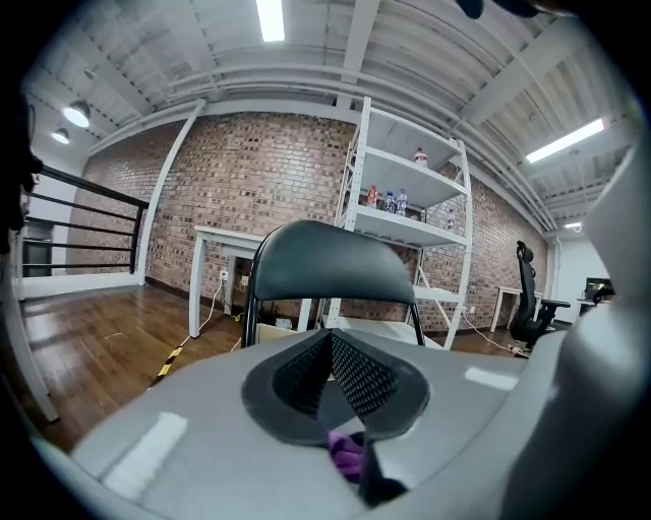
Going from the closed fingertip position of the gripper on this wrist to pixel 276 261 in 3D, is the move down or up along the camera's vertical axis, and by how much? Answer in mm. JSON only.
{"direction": "up", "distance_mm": 45}

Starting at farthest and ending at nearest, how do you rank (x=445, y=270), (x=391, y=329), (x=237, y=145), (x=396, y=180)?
1. (x=445, y=270)
2. (x=237, y=145)
3. (x=391, y=329)
4. (x=396, y=180)

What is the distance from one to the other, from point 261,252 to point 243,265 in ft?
4.25

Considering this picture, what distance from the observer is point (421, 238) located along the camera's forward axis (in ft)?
3.65

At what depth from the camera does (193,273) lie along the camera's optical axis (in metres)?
0.80

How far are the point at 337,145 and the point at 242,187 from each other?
3.631 ft

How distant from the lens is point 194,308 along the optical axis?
79.6 centimetres

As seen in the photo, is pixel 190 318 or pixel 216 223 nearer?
pixel 190 318

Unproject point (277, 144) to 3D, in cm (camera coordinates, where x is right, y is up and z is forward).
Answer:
(-53.9, 123.1, 141.6)

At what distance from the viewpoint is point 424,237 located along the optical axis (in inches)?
41.25

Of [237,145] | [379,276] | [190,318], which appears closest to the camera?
[379,276]

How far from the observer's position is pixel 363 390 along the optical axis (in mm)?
70

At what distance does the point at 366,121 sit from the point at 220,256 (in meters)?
1.71

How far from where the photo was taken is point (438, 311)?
5.131ft

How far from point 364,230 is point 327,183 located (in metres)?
0.62

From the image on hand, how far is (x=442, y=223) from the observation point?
159.9 centimetres

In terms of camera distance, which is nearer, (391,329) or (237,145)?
(391,329)

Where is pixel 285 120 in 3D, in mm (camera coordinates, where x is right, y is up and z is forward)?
(-487, 1620, 1425)

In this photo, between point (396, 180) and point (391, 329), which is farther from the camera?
point (391, 329)

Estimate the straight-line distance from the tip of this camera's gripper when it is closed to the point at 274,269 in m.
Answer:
0.18

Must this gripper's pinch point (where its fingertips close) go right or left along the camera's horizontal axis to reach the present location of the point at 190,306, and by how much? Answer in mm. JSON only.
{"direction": "left", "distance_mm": 902}

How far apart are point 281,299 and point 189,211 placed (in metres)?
1.86

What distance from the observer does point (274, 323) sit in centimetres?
134.2

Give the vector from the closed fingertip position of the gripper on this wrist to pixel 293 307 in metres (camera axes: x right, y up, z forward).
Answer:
(-0.323, -0.425, 1.291)

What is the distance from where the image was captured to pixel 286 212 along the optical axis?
1418mm

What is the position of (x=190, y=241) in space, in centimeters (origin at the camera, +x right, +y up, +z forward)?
(-144.7, 16.9, 131.9)

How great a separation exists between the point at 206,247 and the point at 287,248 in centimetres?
155.6
